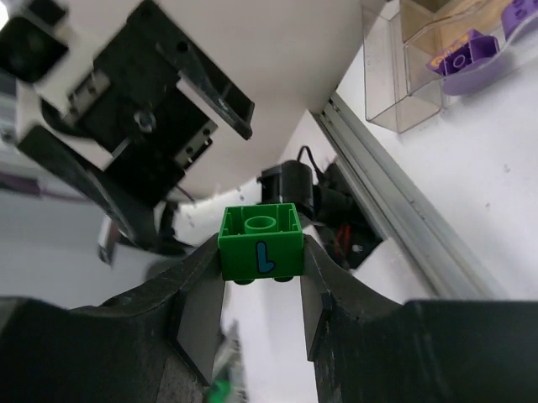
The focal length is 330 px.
<question>Taking the small green lego at <261, 237> as the fixed target, in which direction, right or left, must the purple rounded lego at <516, 13> travel within the frame?</question>
<answer>left</answer>
<question>To end up at the purple rounded lego at <516, 13>, does the small green lego at <261, 237> have to move farther from the camera or closer to it?</question>
<answer>farther</answer>
<question>Would a finger opening of 60 millimetres be too small for the small green lego at <261, 237>? Write 1 for yes and 0 for no.</question>
<answer>0</answer>
<question>The small green lego at <261, 237> doesn't move. Which direction in the frame, up or down, does the purple rounded lego at <516, 13> have to travel to reach it?</question>
<answer>down</answer>
